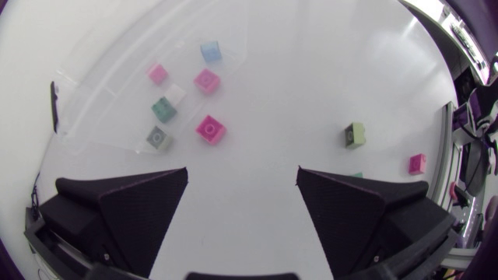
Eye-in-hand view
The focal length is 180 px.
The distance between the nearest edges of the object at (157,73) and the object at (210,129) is 137 millimeters.
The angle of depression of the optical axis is 75 degrees.
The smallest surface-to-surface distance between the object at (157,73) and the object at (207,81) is 81 millimeters.
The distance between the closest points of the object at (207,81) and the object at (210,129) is 38 millimeters.
